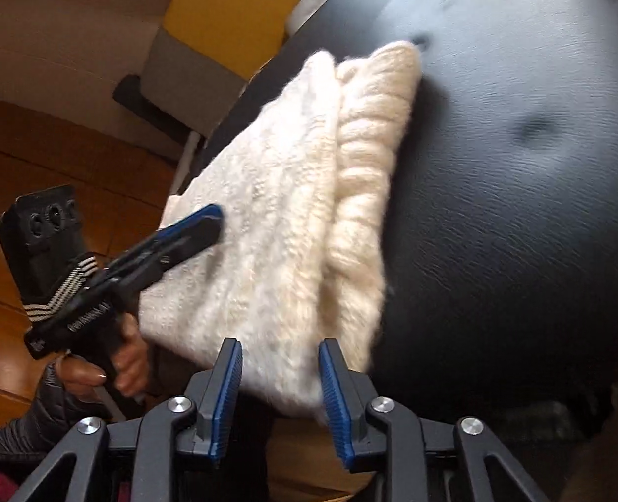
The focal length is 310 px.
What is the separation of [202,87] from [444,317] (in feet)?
4.004

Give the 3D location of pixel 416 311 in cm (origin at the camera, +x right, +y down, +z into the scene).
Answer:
(5.0, 2.8, 13.4)

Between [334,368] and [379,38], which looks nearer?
[334,368]

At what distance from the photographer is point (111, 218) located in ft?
4.358

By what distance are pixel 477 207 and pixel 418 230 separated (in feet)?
0.114

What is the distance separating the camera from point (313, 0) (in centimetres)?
65.3

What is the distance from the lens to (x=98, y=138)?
4.517 feet

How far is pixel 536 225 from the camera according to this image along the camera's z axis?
0.314 ft

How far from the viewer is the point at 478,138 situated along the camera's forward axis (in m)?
0.128

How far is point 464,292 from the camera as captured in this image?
117 millimetres

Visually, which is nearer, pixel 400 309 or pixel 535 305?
pixel 535 305

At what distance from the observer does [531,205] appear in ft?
0.327

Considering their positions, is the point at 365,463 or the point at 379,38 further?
the point at 379,38

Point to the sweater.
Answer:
(285,216)

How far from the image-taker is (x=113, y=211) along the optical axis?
1342 millimetres

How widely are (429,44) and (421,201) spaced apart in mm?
128

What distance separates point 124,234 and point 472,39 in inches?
63.02

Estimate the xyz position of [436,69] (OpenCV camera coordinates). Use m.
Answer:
(0.086, -0.117, 0.161)
